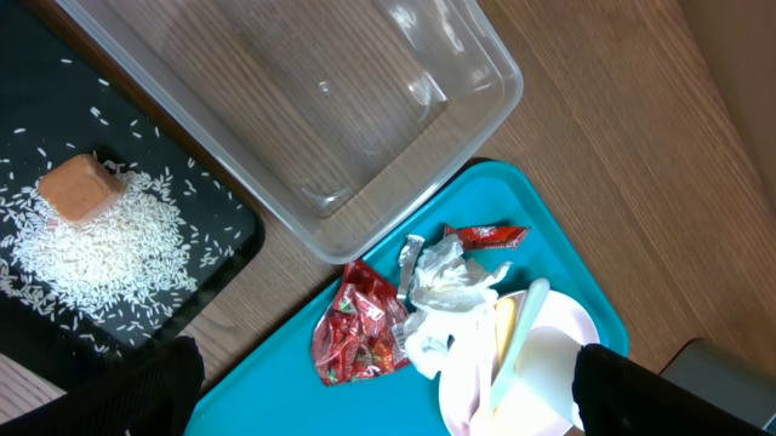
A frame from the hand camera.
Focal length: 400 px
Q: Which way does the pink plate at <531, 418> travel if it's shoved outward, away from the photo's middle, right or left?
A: right
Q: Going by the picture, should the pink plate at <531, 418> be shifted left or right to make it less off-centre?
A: left
